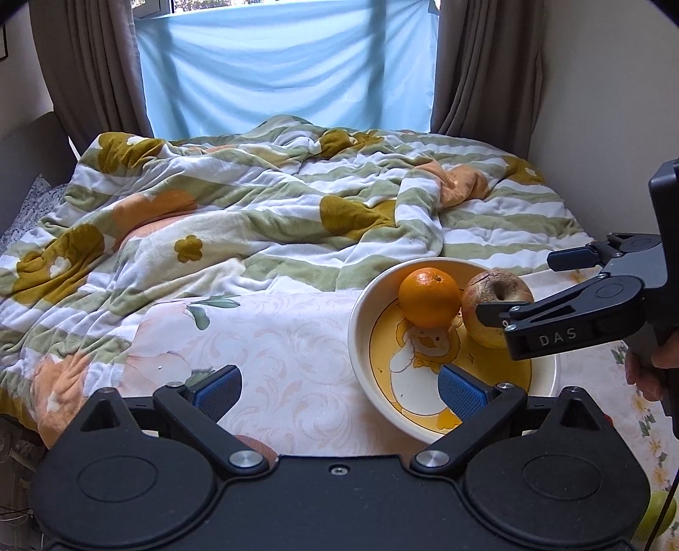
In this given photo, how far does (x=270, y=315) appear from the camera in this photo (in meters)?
0.315

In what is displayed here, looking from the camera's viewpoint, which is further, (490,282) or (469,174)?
(469,174)

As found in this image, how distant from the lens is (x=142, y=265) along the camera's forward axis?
1.914ft

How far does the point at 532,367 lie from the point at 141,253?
72.7cm

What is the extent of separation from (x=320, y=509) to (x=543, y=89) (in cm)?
146.2

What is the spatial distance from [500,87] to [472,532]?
1477 mm

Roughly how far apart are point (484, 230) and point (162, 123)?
1.423m

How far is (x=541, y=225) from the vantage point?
0.707 meters

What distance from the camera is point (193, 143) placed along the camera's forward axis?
103.4 cm

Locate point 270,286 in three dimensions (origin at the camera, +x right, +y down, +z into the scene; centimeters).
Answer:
(-12.7, -1.8, 57.6)

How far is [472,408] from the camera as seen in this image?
10.2cm

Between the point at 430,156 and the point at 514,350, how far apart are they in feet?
3.154

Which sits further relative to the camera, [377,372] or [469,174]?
[469,174]

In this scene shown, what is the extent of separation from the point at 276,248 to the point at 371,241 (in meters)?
0.203

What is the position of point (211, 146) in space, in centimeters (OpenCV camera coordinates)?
(-48.6, -57.0, 103.5)

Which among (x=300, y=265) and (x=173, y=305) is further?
(x=300, y=265)

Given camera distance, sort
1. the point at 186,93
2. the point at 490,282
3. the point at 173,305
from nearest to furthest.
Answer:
the point at 490,282, the point at 173,305, the point at 186,93

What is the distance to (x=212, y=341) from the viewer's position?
0.294m

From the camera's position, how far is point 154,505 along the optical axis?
1.62 inches

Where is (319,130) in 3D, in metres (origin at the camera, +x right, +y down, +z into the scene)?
(-0.072, -0.605, 1.042)

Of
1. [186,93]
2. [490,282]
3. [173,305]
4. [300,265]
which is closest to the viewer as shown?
[490,282]

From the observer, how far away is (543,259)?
1.847 ft

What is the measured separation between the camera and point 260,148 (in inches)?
34.48
